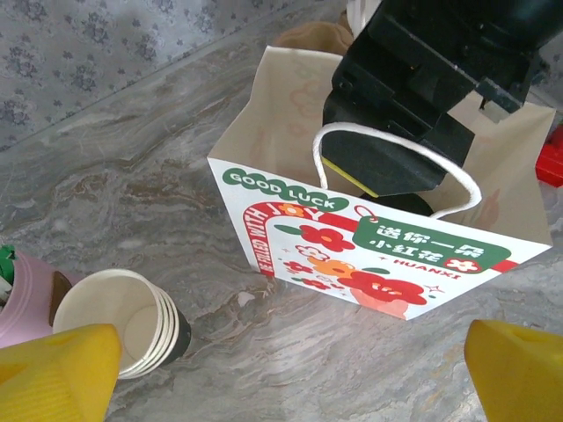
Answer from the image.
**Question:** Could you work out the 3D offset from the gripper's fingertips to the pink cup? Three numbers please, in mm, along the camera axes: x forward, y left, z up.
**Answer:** (220, 241, -62)

